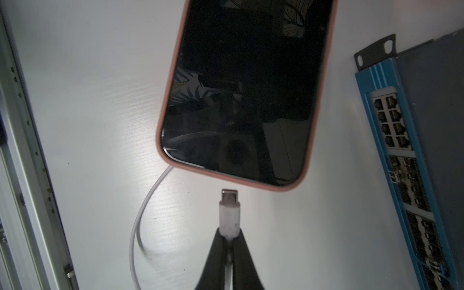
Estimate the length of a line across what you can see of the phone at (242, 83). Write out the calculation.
Actual size ≈ 7.3 cm
Edges: (170, 70), (319, 98)
Size in pixels = √((319 - 170)² + (98 - 70)²) = 152 px
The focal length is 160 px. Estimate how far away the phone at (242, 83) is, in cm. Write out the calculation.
Depth = focal length × actual size / size in pixels = 160 × 7.3 / 152 = 7.7 cm
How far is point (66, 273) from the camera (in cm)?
19.5
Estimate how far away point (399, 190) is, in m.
0.195
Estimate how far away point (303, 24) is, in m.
0.080
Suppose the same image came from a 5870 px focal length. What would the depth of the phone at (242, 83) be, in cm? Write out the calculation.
Depth = focal length × actual size / size in pixels = 5870 × 7.3 / 152 = 281.9 cm
